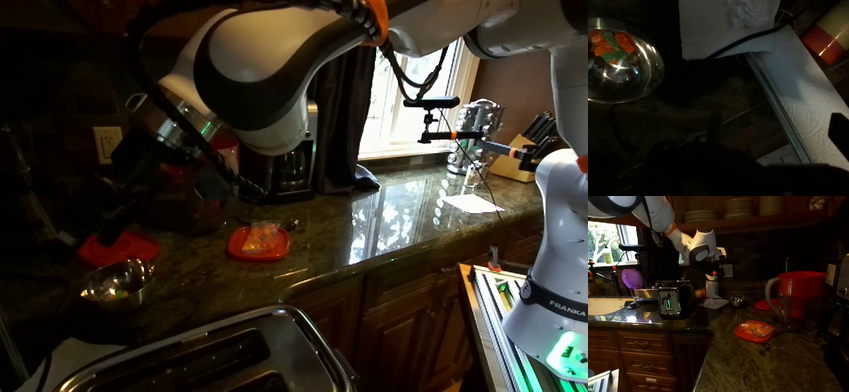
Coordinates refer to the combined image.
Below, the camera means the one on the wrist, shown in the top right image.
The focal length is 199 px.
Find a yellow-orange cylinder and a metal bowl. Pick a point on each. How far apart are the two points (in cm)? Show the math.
Yellow-orange cylinder: pixel (841, 32), depth ≈ 33.4 cm
Metal bowl: pixel (616, 71), depth ≈ 26.2 cm
Difference in the image plane ≈ 34.1 cm
Depth difference = 33.4 − 26.2 = 7.2 cm
Distance = √(difference in the image plane² + depth difference²) = √(34.1² + 7.2²) = 34.9 cm
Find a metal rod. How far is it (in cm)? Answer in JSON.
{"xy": [779, 106], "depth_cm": 25.7}
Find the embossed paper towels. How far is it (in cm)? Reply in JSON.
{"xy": [806, 101], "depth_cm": 25.0}
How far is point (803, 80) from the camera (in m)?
0.268
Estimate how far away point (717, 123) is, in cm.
13.7
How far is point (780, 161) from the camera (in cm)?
46.1
